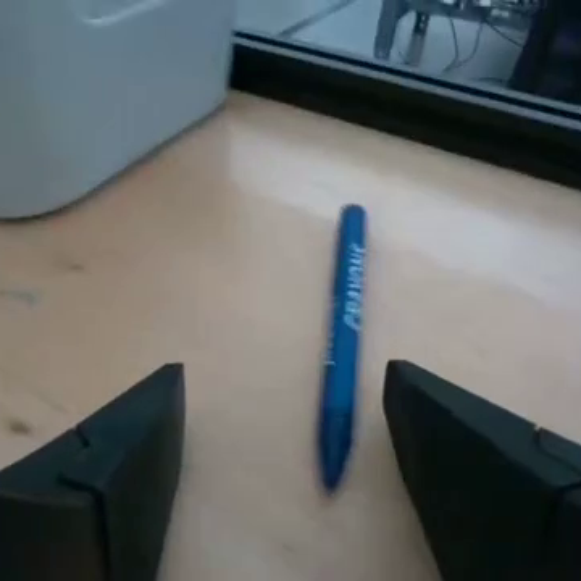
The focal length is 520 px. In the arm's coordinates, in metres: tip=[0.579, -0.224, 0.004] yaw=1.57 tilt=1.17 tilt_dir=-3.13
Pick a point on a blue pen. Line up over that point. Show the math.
Blue pen: pixel (341, 339)
Spot straight below the gripper: (281, 413)
Offset right in the image ≈ 0.015 m
Offset up in the image ≈ 0.016 m
Image right, in the arm's axes = (cos(yaw), sin(yaw)) = (cos(1.57), sin(1.57)) = (0.001, 1.000)
Image up, in the arm's axes = (-sin(yaw), cos(yaw)) = (-1.000, 0.001)
Move = offset right × image right + offset up × image up = 0.015 × (0.001, 1.000) + 0.016 × (-1.000, 0.001) = (-0.016, 0.015) m
Goal = tip + move = (0.579, -0.224) + (-0.016, 0.015) = (0.563, -0.209) m
Distance to move = √((-0.016)² + 0.015²) = 0.022 m
Lined up already (within 0.02 m)? 0.022 ≥ 0.02, so no
